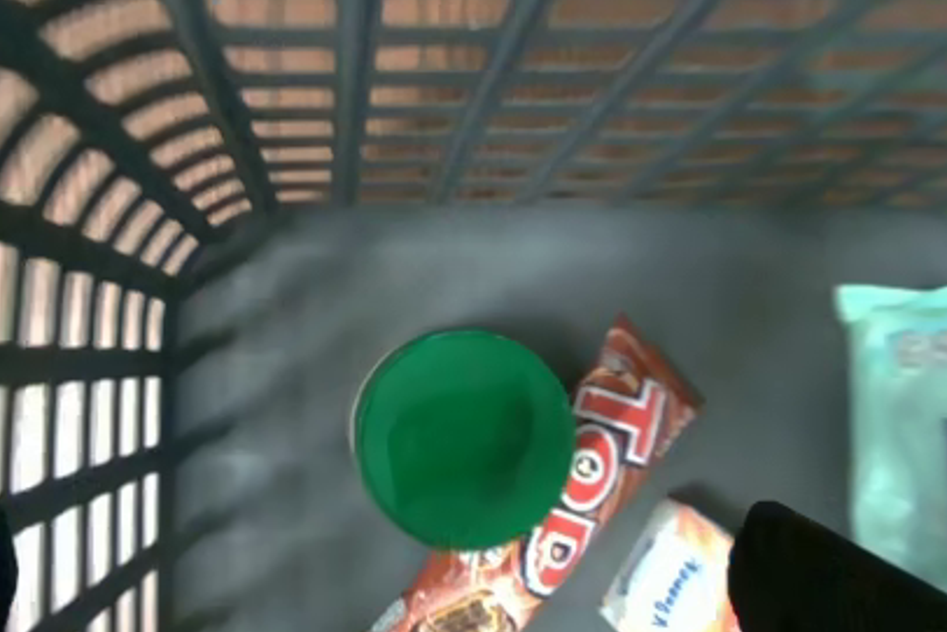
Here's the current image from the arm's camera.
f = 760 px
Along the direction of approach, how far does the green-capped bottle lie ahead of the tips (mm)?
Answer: 106 millimeters
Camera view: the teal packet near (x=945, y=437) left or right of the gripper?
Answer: Right
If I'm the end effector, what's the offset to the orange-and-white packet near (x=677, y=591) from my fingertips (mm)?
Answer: 113 millimeters to the right, 150 millimeters down, 124 millimeters forward
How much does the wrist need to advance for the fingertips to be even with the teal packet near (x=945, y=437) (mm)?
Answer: 161 millimeters
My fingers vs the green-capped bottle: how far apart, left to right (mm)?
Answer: 29 millimeters to the right
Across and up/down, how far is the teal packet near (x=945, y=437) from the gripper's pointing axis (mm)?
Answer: 222 millimeters to the right, 110 millimeters down
